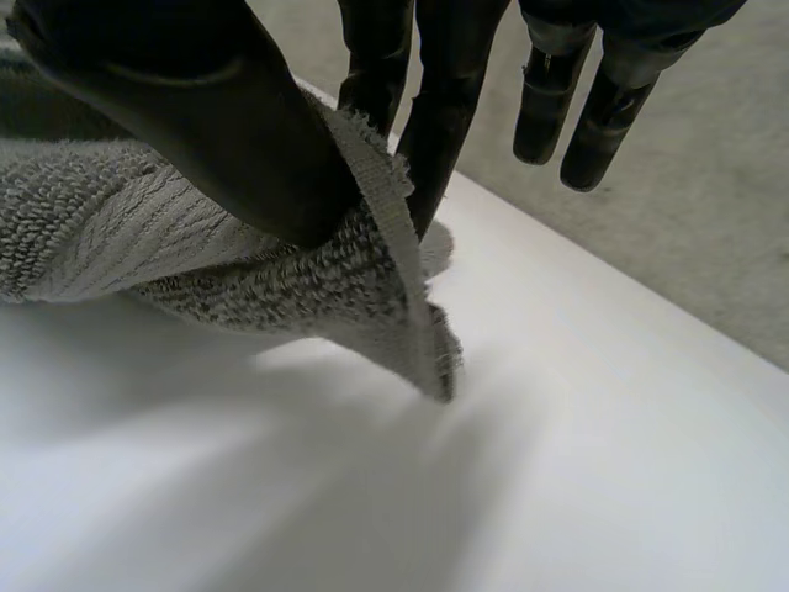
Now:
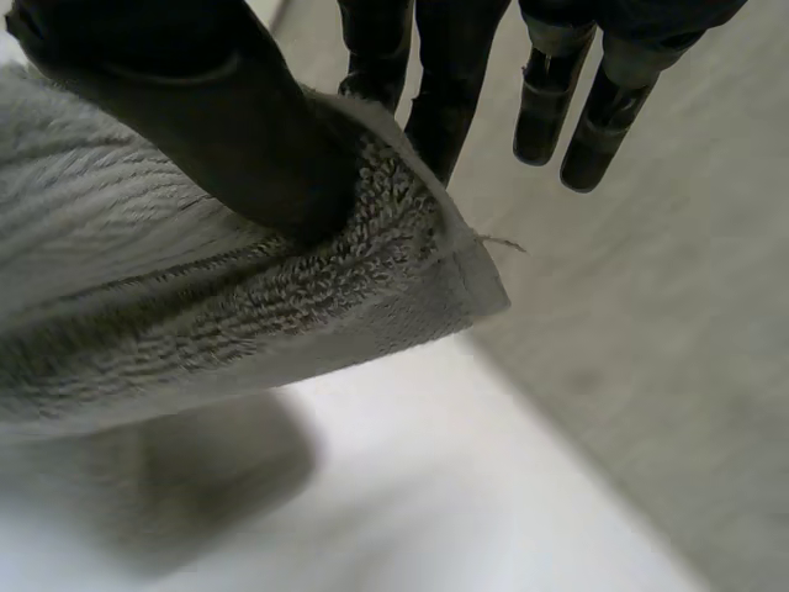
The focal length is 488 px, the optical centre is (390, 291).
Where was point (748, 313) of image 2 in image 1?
[743, 90]
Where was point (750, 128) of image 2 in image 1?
out of view
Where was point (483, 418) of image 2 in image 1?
[524, 238]
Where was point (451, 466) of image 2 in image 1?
[512, 270]
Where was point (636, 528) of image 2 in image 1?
[667, 303]
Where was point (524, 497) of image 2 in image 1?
[575, 287]
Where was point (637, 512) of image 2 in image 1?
[666, 291]
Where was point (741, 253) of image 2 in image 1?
[731, 36]
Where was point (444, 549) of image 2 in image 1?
[526, 320]
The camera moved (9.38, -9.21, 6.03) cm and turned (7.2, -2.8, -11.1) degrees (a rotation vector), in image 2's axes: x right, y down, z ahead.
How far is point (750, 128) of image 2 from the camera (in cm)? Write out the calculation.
Same point in image 1: out of view, so can't triangulate
Depth by eye: about 44.9 cm
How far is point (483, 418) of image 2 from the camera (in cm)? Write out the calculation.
Same point in image 1: (524, 238)
Lens distortion: small
Without the rotation = (524, 238) rotated by (-7.2, 2.8, 11.1) degrees = (551, 328)
Disparity in y = 328 - 418 = -90 px
Pixels from centre = 328 - 291 = 37 px
Depth = (focal length * move down - pixels from centre * move ahead) / disparity = (488 * (-9.21) - 37 * 6.03) / (-90) = (-4494.48 - 223.11) / (-90) = -4717.59 / (-90) = 52.4 cm
